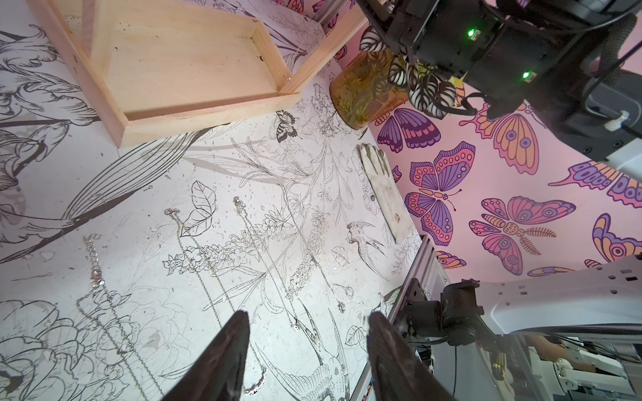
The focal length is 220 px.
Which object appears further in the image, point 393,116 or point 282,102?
point 393,116

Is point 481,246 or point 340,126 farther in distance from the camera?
point 481,246

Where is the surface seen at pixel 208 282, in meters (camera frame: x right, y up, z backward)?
(-0.111, -0.088, -0.247)

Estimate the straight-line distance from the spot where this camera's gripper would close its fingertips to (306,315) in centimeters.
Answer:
24.9

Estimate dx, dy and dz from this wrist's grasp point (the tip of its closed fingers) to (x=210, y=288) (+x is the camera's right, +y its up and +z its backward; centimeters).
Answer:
(-10.9, -4.4, -15.2)

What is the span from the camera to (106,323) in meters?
0.185

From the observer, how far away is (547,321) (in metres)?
0.330

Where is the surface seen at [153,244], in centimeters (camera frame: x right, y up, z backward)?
(-15.6, -4.5, -22.4)

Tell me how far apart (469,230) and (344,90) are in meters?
0.517

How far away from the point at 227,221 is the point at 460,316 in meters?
0.421

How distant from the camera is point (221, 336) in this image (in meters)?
0.073

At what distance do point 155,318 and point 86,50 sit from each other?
0.797ft

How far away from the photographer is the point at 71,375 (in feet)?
0.539

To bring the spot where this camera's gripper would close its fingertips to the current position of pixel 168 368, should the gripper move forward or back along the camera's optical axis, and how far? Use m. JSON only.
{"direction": "forward", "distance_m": 0.106}

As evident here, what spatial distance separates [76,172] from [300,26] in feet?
1.947

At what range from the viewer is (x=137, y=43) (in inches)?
10.84

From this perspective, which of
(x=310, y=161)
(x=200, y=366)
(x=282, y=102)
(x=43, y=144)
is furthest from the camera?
(x=310, y=161)

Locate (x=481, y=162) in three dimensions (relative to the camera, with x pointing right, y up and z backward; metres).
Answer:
(0.449, 0.084, -0.588)

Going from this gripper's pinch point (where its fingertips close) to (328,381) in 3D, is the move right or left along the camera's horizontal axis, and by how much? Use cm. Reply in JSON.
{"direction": "right", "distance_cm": 2.6}

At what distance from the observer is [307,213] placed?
0.388 meters

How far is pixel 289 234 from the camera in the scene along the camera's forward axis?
34.6cm

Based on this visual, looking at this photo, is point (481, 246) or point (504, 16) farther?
point (481, 246)

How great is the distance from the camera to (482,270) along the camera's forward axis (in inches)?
26.22

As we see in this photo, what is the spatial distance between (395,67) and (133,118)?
408mm

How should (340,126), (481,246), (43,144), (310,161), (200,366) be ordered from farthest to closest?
1. (481,246)
2. (340,126)
3. (310,161)
4. (43,144)
5. (200,366)

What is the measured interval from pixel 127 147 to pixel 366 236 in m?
0.423

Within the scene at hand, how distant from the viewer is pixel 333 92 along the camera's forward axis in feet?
1.914
